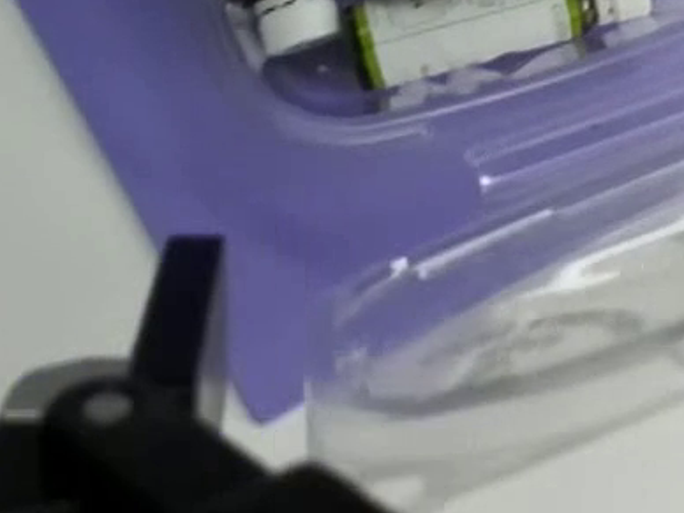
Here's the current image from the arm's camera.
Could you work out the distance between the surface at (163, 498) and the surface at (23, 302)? 0.261 m
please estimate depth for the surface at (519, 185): 0.357 m
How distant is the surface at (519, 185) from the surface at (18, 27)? 0.144 m
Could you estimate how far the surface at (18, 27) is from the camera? 0.350 m
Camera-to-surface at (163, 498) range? 0.103 m
